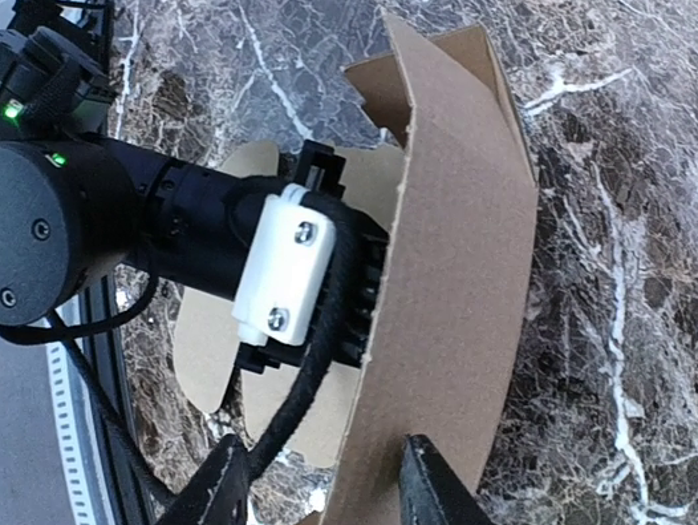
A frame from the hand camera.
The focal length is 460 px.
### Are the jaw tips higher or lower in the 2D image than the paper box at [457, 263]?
lower

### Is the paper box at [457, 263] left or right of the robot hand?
right

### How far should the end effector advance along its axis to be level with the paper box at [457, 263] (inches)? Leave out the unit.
1.4

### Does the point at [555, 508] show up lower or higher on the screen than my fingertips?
lower

